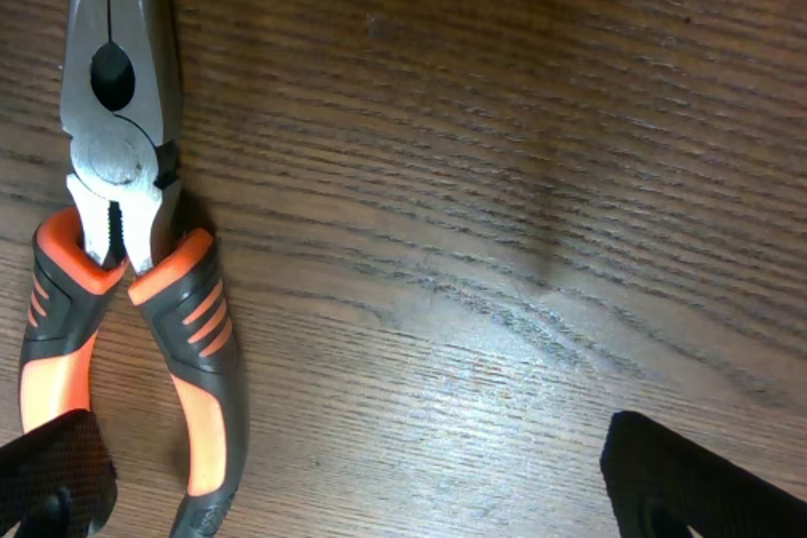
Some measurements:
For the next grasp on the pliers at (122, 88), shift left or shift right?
left
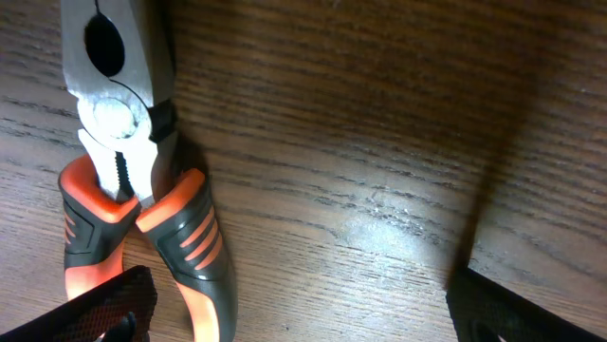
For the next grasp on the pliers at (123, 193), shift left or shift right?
left
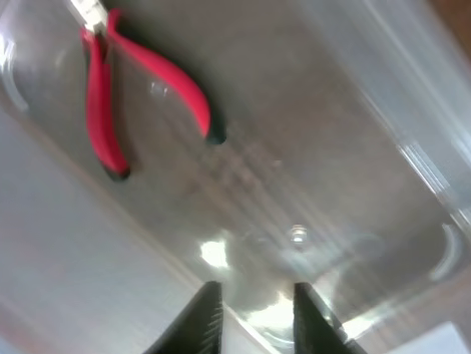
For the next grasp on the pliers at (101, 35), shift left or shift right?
left
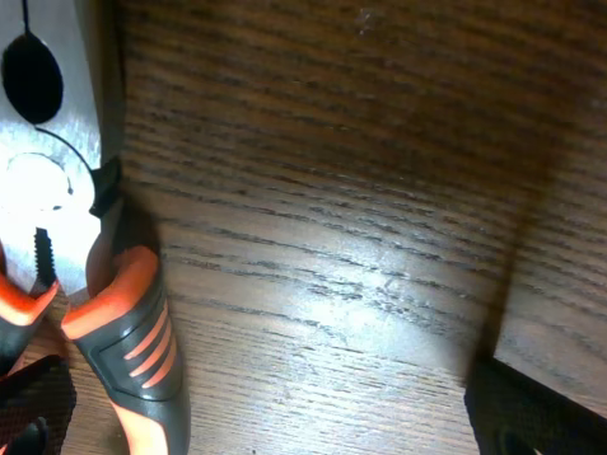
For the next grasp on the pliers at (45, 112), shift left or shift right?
left
